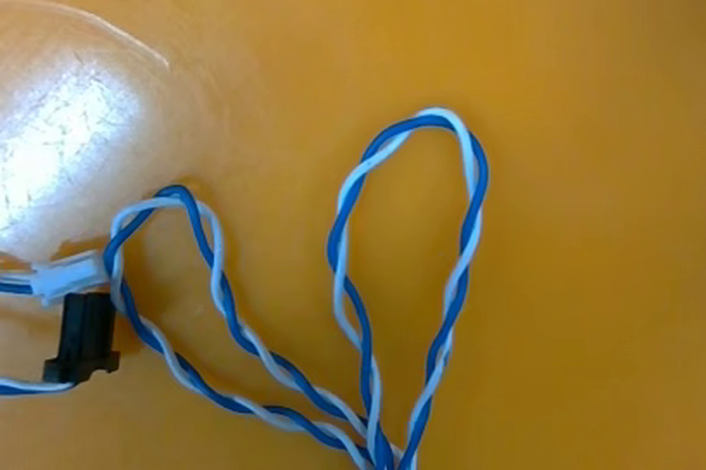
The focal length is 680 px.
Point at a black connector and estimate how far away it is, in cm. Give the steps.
Position in the image: (87, 329)
Opposite edges: (81, 294), (81, 381)
Size in pixels = 381 − 294 = 87 px
Physical size ≈ 1.0 cm
Depth = focal length × physical size / size in pixels = 680 × 1.0 / 87 = 7.8 cm
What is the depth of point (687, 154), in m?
0.078
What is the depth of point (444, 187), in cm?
8.0
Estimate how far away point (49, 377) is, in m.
0.083
